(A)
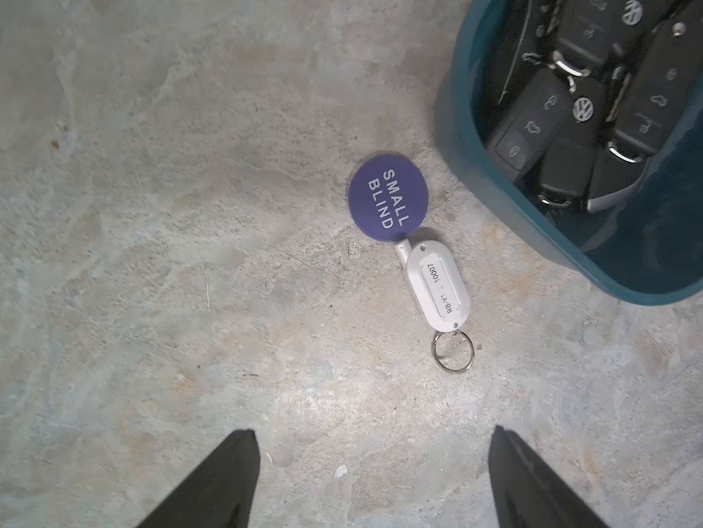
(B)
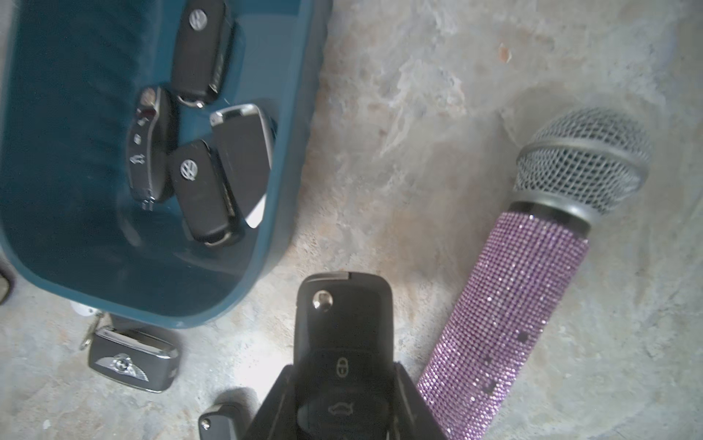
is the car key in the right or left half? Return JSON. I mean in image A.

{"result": "right"}

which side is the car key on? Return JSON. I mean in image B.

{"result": "left"}

